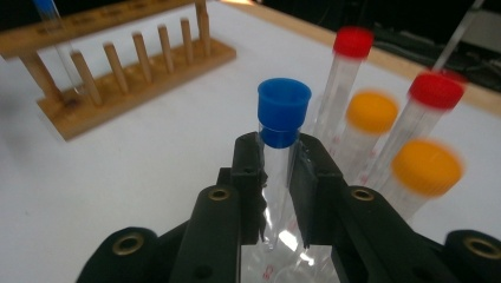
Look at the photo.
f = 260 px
Input: What's the real length of the blue cap seen at (284, 92), longest dimension? Reply in plain English.
Output: The longest side of the blue cap seen at (284, 92) is approximately 0.8 in.
Input: How much jaw opening does the blue cap seen at (284, 92) require? Reply in plain English.
Output: The blue cap seen at (284, 92) has a width of 0.5 in.
Input: How far is it from the blue cap seen at (284, 92) over to the end red-capped tube seen at (353, 38)? Reply in plain English.
Output: The blue cap seen at (284, 92) and the end red-capped tube seen at (353, 38) are 4.2 in apart.
Input: Hey, which is nearer the camera, the end red-capped tube seen at (353, 38) or the wooden tube rack seen at (135, 83)? Reply in plain English.
Output: When the end red-capped tube seen at (353, 38) and the wooden tube rack seen at (135, 83) are compared by distance to the camera, the closer is the end red-capped tube.
Input: The blue cap seen at (284, 92) — depth? Reply in plain English.
Output: The depth of the blue cap seen at (284, 92) is 2.7 in.
